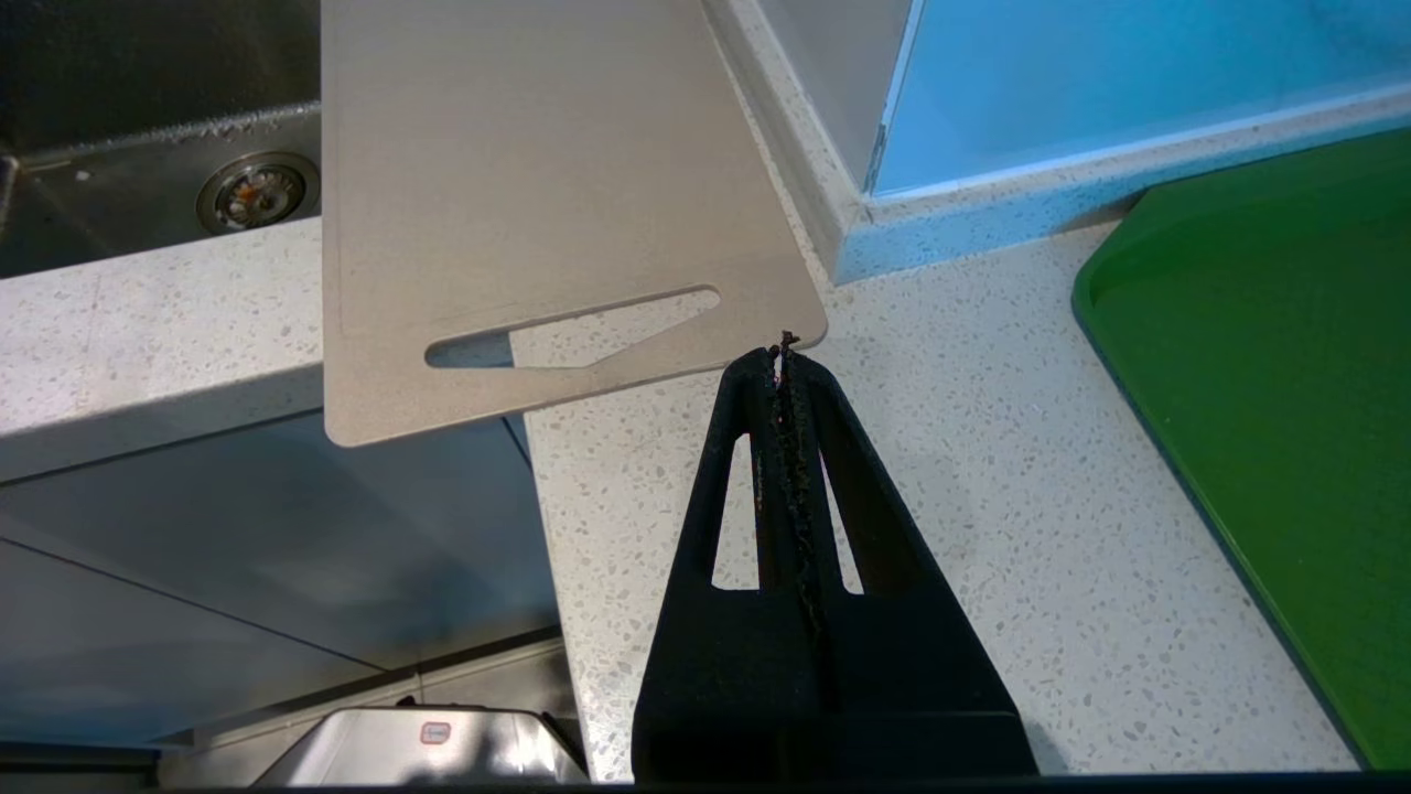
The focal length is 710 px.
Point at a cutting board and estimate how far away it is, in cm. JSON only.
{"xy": [551, 191], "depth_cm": 42.8}
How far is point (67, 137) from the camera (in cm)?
76.3
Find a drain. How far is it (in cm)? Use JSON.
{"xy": [261, 185], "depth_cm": 75.9}
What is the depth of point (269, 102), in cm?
78.6
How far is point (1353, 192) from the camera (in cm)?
39.5
